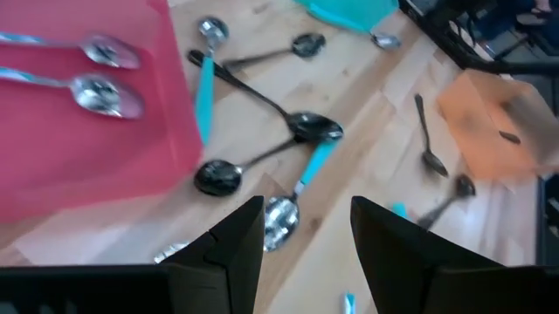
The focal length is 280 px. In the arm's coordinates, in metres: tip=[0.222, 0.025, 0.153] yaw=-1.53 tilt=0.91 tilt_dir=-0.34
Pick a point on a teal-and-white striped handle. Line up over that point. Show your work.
Teal-and-white striped handle: at (10, 74)
Where the gripper would land: (211, 261)
Offset right in the image ≈ -0.184 m
Offset up in the image ≈ 0.138 m
Image right, in the arm's axes = (cos(yaw), sin(yaw)) = (cos(-1.53), sin(-1.53)) = (0.041, -0.999)
Image up, in the arm's axes = (-sin(yaw), cos(yaw)) = (0.999, 0.041)
Move = offset right × image right + offset up × image up = -0.184 × (0.041, -0.999) + 0.138 × (0.999, 0.041) = (0.130, 0.189) m
New position = tip + move = (0.222, 0.025) + (0.130, 0.189) = (0.352, 0.214) m
Length of the move = √(0.130² + 0.189²) = 0.229 m
Lined up before moving (within 0.02 m)? 0.229 ≥ 0.02, so no
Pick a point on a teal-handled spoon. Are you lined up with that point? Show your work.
Teal-handled spoon: at (282, 218)
Where the gripper would land: (211, 261)
Offset right in the image ≈ 0.063 m
Offset up in the image ≈ 0.041 m
Image right, in the arm's axes = (cos(yaw), sin(yaw)) = (cos(-1.53), sin(-1.53)) = (0.041, -0.999)
Image up, in the arm's axes = (-sin(yaw), cos(yaw)) = (0.999, 0.041)
Move = offset right × image right + offset up × image up = 0.063 × (0.041, -0.999) + 0.041 × (0.999, 0.041) = (0.044, -0.061) m
New position = tip + move = (0.222, 0.025) + (0.044, -0.061) = (0.266, -0.036) m
Length of the move = √(0.044² + (-0.061)²) = 0.075 m
Lined up (within 0.02 m)? 0.075 ≥ 0.02, so no
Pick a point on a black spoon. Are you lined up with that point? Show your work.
Black spoon: at (307, 44)
Where the gripper would land: (211, 261)
Offset right in the image ≈ 0.102 m
Offset up in the image ≈ 0.298 m
Image right, in the arm's axes = (cos(yaw), sin(yaw)) = (cos(-1.53), sin(-1.53)) = (0.041, -0.999)
Image up, in the arm's axes = (-sin(yaw), cos(yaw)) = (0.999, 0.041)
Move = offset right × image right + offset up × image up = 0.102 × (0.041, -0.999) + 0.298 × (0.999, 0.041) = (0.302, -0.090) m
New position = tip + move = (0.222, 0.025) + (0.302, -0.090) = (0.524, -0.065) m
Length of the move = √(0.302² + (-0.090)²) = 0.315 m
Lined up (within 0.02 m)? 0.315 ≥ 0.02, so no
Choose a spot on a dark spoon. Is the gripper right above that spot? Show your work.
Dark spoon: at (465, 187)
Where the gripper would land: (211, 261)
Offset right in the image ≈ 0.378 m
Offset up in the image ≈ 0.127 m
Image right, in the arm's axes = (cos(yaw), sin(yaw)) = (cos(-1.53), sin(-1.53)) = (0.041, -0.999)
Image up, in the arm's axes = (-sin(yaw), cos(yaw)) = (0.999, 0.041)
Move = offset right × image right + offset up × image up = 0.378 × (0.041, -0.999) + 0.127 × (0.999, 0.041) = (0.142, -0.372) m
New position = tip + move = (0.222, 0.025) + (0.142, -0.372) = (0.364, -0.347) m
Length of the move = √(0.142² + (-0.372)²) = 0.398 m
Lined up (within 0.02 m)? 0.398 ≥ 0.02, so no
